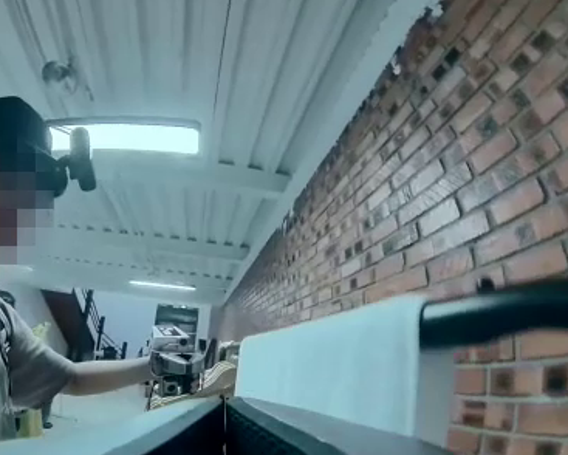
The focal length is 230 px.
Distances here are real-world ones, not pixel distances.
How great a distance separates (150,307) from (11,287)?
12.077ft

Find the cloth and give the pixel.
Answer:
[335, 362]

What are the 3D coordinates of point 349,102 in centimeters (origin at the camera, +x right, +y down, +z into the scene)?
(29.7, -54.8, 104.0)

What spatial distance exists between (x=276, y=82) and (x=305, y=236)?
0.871 meters

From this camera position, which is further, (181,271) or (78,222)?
(181,271)

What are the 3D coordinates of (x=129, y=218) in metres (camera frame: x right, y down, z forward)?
(-1.751, -0.168, 2.346)

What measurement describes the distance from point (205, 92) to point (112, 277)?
3.755 metres

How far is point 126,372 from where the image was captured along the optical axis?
37.5 centimetres

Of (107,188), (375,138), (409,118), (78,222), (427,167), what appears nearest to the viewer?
(427,167)

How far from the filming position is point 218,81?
124.4 cm

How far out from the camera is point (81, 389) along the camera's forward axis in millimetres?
315

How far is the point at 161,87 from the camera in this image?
1.205 meters

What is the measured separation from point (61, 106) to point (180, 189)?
117.3 cm

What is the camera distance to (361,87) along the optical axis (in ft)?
3.120

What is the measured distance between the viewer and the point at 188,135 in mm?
1076

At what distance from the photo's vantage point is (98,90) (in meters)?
1.102

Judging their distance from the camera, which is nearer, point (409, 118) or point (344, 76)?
point (409, 118)

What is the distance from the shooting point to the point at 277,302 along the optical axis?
58.06 inches
